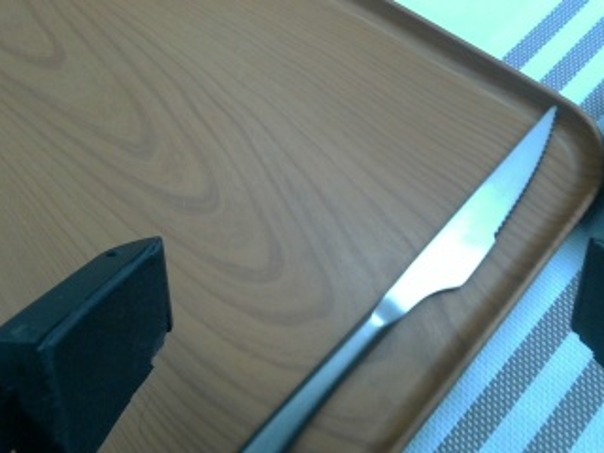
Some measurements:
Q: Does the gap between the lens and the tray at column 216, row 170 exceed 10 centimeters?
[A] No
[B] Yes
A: B
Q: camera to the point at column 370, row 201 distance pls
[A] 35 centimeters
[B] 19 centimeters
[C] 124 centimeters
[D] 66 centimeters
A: B
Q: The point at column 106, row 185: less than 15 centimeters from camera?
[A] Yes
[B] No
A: B
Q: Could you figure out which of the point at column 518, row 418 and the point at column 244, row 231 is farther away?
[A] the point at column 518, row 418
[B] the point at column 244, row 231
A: B
